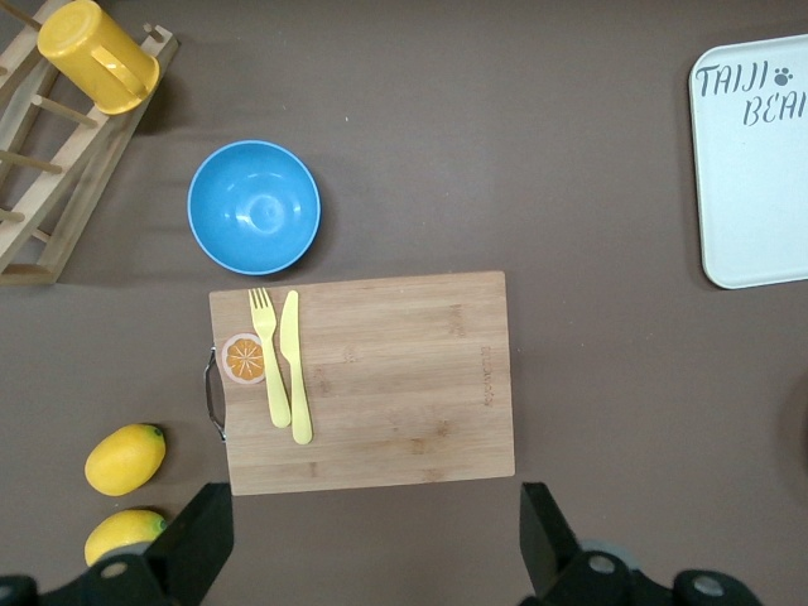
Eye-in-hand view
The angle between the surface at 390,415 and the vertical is 89°.
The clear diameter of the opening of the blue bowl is 12 centimeters.
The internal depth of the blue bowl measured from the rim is 4 centimeters.
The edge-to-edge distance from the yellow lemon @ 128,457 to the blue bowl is 20 centimeters.
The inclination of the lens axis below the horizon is 86°.
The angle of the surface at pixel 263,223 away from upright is 88°.
